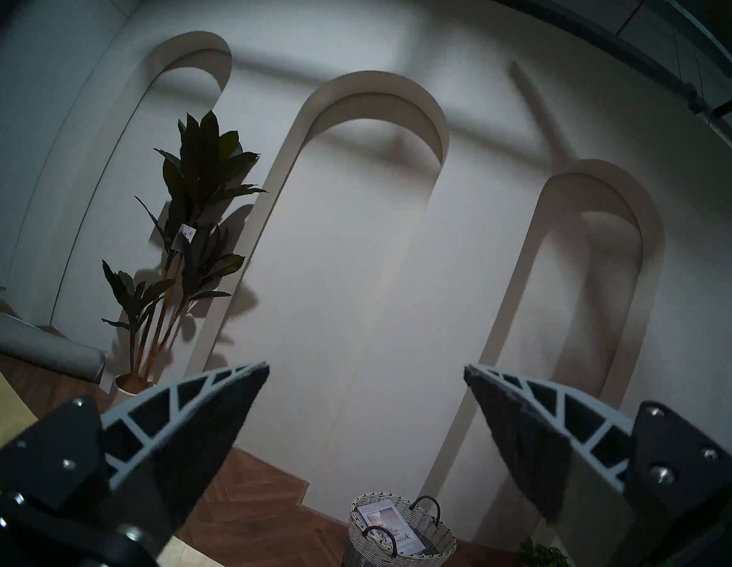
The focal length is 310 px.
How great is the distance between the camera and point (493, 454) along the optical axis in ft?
4.89

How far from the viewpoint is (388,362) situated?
1.39 m

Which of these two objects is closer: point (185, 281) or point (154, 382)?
point (185, 281)

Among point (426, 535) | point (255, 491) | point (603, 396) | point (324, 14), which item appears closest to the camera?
point (426, 535)

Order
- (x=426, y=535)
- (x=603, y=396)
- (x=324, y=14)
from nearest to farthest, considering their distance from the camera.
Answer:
(x=426, y=535) → (x=603, y=396) → (x=324, y=14)

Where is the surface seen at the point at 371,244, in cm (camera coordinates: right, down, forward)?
(2.9, -20.6, 162.1)

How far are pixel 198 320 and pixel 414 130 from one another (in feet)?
5.07

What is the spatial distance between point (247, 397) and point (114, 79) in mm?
2614

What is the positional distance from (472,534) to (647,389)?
3.940ft

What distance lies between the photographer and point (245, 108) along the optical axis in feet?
4.98

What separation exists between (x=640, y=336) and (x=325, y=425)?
5.546 feet

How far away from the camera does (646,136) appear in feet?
4.55

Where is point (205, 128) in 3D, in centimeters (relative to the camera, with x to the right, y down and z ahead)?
(-66.7, -64.2, 116.3)

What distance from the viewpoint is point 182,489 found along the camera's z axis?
6.7cm

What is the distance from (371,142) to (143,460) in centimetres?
181.5

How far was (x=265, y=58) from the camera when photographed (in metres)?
1.54

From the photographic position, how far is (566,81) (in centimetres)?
143.6

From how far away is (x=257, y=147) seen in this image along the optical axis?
1.49 metres

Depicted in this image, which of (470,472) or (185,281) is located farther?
(470,472)

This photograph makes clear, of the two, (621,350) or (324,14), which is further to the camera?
(324,14)

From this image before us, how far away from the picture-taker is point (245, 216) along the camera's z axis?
1468 millimetres

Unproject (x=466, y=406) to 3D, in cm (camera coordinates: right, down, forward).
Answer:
(51.9, 63.5, 152.0)

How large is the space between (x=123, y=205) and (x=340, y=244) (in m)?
1.42
